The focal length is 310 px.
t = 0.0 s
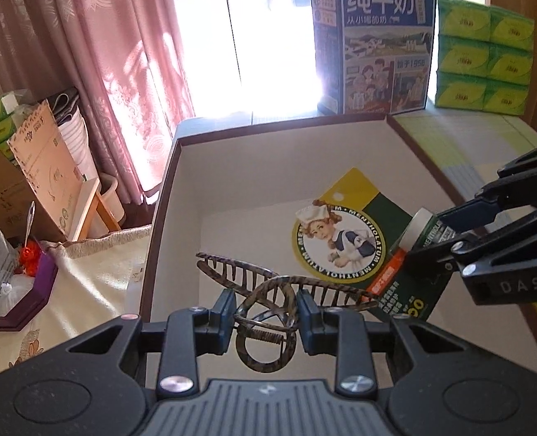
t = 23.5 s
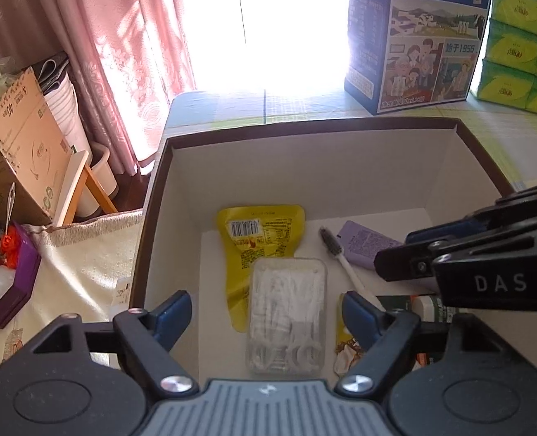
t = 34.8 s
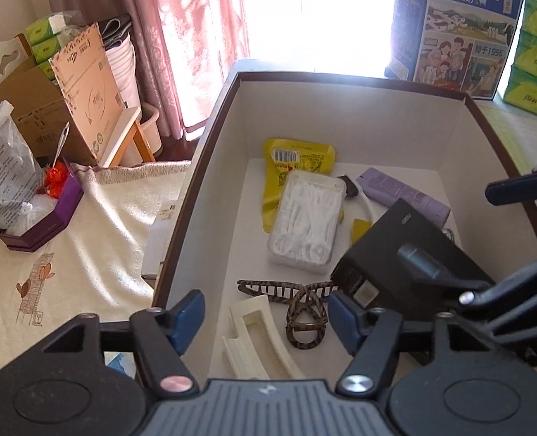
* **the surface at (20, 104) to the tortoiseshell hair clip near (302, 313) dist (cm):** 96.8
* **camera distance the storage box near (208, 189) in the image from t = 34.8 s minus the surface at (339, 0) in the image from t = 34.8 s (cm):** -91.2
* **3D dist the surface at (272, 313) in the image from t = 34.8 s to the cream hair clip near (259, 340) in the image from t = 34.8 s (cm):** 2.5
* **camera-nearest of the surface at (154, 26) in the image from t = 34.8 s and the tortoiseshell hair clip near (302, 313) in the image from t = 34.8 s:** tortoiseshell hair clip near (302, 313) in the image from t = 34.8 s
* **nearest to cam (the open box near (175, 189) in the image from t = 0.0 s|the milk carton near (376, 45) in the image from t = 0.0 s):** open box
